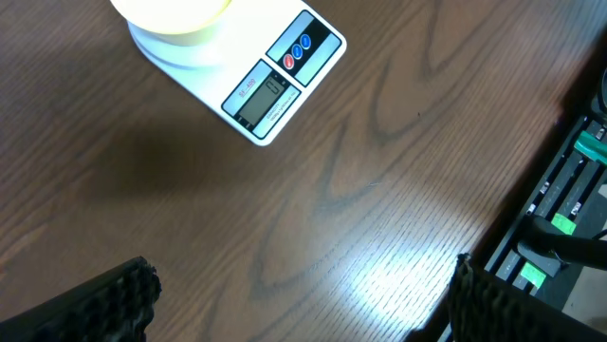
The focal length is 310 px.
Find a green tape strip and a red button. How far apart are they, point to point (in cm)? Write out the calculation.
Green tape strip: pixel (532, 274), depth ≈ 32.3 cm
Red button: pixel (287, 61), depth ≈ 32.6 cm
Gap in the image plane ≈ 34.3 cm
Depth gap = 32.6 - 32.3 = 0.3 cm
Straight-line distance = √(gap in the image plane² + depth gap²) = √(34.3² + 0.3²) = 34.3 cm
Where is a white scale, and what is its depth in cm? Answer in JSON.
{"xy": [253, 71], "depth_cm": 32.0}
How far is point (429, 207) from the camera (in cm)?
33.7
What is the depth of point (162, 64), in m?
0.316
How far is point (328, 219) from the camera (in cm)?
33.0
